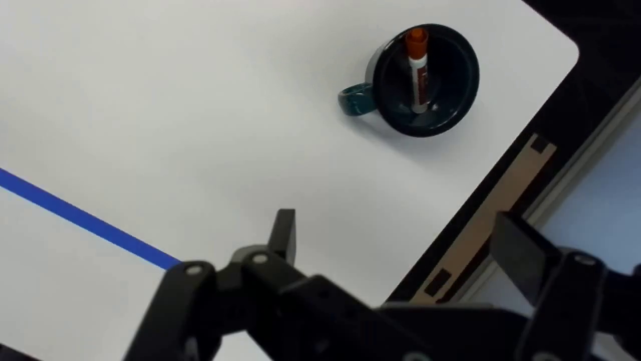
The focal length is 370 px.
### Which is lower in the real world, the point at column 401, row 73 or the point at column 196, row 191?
the point at column 196, row 191

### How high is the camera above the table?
44.6 cm

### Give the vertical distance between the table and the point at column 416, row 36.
10.5 cm

